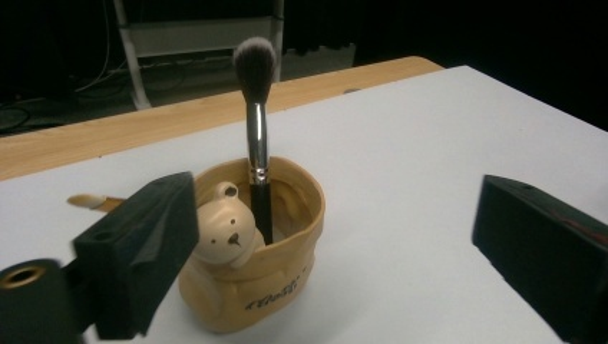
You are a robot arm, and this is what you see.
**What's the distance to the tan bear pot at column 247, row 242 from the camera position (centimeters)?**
The tan bear pot at column 247, row 242 lies at roughly 12.9 cm from the camera.

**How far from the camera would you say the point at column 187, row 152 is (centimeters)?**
From where the picture was taken, the point at column 187, row 152 is about 29.9 cm away.

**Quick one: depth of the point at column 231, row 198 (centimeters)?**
The depth at the point at column 231, row 198 is 13.0 cm.

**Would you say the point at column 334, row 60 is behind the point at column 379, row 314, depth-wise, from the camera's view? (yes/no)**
yes

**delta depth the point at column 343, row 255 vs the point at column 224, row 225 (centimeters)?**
Compared with the point at column 224, row 225, the point at column 343, row 255 is farther from the lens by 11.5 cm.

